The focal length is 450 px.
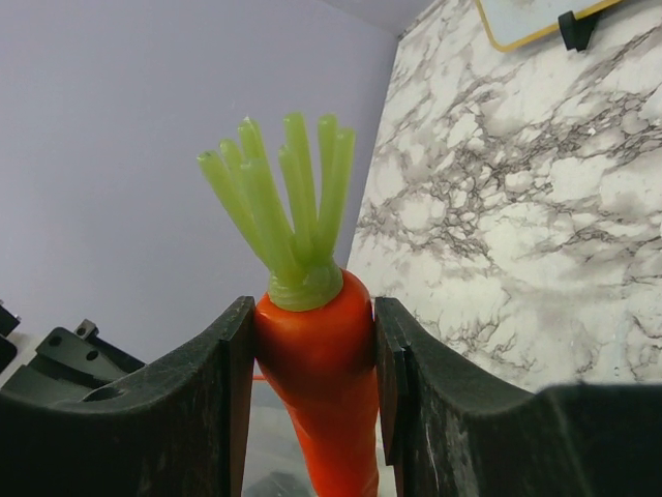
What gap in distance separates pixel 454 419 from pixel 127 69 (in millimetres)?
792

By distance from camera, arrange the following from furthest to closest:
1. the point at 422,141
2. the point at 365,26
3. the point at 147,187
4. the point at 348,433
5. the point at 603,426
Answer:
the point at 365,26
the point at 147,187
the point at 422,141
the point at 348,433
the point at 603,426

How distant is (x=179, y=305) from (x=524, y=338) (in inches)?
21.15

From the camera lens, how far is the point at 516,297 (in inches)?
15.85

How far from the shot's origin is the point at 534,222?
1.333 ft

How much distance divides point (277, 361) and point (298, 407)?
0.020 metres

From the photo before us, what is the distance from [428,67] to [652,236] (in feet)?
1.565

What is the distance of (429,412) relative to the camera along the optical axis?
7.6cm

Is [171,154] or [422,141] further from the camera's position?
[171,154]

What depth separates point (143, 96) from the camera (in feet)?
2.350

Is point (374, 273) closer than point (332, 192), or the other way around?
point (332, 192)

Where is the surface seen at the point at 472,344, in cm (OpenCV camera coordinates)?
(14.0, 9.5, 44.1)

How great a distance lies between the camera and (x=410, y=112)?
709 millimetres

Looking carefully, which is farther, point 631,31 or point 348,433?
point 631,31

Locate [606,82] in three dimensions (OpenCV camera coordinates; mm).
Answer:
(232, -140, 370)

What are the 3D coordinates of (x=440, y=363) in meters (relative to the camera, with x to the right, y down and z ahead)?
(0.022, 0.023, 0.088)

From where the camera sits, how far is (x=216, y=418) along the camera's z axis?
96mm

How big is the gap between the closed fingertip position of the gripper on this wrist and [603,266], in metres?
0.276

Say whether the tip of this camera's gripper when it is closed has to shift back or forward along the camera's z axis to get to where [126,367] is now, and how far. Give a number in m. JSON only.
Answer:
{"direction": "forward", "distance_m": 0.160}

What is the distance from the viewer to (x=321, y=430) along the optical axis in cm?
14.8

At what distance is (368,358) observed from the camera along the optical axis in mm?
135

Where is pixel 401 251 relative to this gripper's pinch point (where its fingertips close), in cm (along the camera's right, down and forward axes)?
(10.3, -1.6, 47.3)

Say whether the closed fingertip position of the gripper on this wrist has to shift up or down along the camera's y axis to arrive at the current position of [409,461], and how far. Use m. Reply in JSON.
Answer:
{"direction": "down", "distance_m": 0.027}

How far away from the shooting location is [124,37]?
708 mm

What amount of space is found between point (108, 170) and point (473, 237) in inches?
21.75

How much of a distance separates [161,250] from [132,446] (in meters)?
0.706

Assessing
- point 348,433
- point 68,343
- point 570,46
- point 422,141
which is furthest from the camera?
point 422,141
